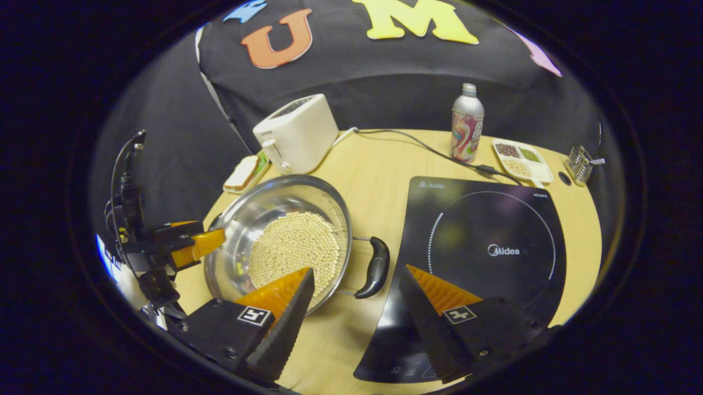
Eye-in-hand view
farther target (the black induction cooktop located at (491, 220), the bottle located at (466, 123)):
the bottle
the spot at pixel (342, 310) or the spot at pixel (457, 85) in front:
the spot at pixel (342, 310)
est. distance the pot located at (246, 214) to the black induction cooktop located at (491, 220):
398 mm
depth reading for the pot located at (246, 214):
292 mm
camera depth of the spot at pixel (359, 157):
430 mm
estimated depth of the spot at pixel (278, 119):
330 mm
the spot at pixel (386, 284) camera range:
212 mm
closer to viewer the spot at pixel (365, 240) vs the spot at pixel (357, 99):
the spot at pixel (365, 240)
